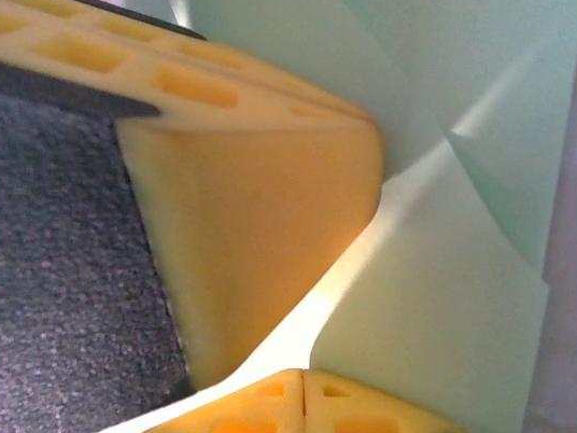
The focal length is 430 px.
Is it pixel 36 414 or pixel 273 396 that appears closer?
pixel 36 414

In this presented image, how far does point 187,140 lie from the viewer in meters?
0.039

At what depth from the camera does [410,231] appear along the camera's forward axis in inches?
2.79

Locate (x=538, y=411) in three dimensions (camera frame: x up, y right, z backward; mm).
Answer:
(-30, 39, -63)

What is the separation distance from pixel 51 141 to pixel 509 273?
0.061m

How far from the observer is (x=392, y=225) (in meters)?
0.073

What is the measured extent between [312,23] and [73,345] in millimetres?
62

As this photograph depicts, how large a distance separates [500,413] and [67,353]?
2.56 inches

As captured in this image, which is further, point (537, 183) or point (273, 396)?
point (273, 396)

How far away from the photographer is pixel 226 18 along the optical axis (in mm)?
87

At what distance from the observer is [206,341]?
4.9cm

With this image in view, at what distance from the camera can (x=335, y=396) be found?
78 millimetres

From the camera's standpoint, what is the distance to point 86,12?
66mm

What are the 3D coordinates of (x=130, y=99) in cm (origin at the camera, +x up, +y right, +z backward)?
(1.1, -1.5, -4.0)

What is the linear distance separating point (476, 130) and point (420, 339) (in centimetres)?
3.7

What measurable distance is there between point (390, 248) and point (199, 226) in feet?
0.137

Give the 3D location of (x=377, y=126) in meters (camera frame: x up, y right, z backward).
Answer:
(0.015, 0.014, -0.069)

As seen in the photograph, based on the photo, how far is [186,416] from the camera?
0.070 meters

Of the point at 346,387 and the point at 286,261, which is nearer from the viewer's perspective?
the point at 286,261

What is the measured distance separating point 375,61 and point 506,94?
0.069ft

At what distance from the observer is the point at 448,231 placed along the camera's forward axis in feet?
0.220
